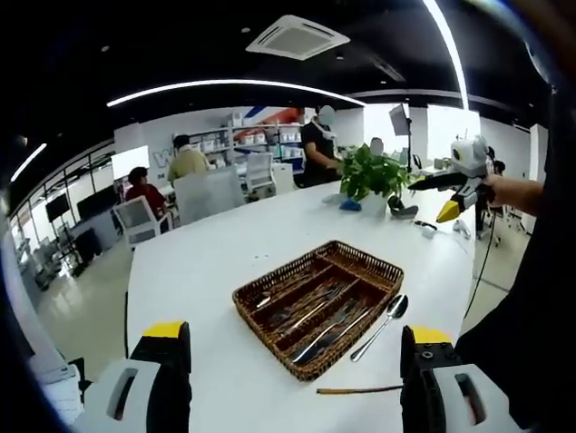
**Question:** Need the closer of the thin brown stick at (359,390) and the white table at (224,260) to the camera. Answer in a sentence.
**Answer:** Comparing how far the thin brown stick at (359,390) and the white table at (224,260) are from the camera, the nearer is the thin brown stick.

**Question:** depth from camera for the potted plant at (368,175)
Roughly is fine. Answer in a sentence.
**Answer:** In this image, the depth of the potted plant at (368,175) is roughly 761 mm.

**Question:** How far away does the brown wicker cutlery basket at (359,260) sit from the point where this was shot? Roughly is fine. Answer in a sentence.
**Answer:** The camera's distance to the brown wicker cutlery basket at (359,260) comes out to 511 mm.

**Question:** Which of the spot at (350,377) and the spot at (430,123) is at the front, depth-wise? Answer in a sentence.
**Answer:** In the comparison between the spot at (350,377) and the spot at (430,123), the closer to the camera is the spot at (350,377).

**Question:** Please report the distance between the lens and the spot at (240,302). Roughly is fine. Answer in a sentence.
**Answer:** The camera sees the spot at (240,302) at a depth of 402 mm.

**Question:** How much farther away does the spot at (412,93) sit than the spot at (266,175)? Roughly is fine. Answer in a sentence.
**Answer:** The additional distance from the camera to the spot at (412,93), beyond the spot at (266,175), is 700 mm.

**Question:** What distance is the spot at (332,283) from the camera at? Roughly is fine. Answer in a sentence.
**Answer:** From the look of it, the spot at (332,283) is 453 mm from the camera.

